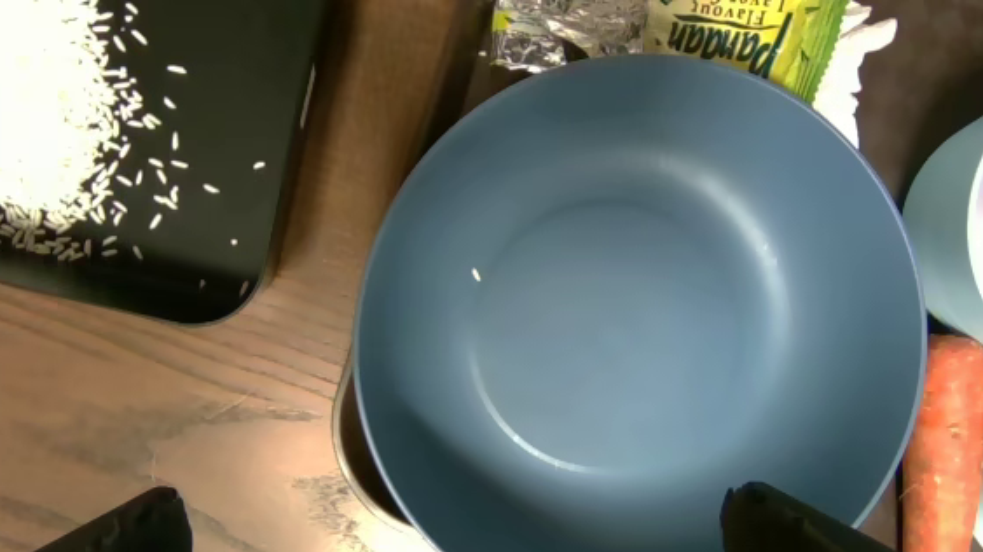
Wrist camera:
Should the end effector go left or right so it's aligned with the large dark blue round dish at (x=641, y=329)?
right
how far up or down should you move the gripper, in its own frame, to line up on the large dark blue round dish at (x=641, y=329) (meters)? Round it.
down 0.04 meters
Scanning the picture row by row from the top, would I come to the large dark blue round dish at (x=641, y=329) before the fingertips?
yes
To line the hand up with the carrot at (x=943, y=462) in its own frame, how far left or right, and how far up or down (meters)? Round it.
right 0.20 meters, then down 0.08 meters
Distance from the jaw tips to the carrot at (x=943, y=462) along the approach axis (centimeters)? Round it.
about 11 centimeters
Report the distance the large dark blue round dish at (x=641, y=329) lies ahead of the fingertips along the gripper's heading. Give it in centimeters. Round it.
about 14 centimeters
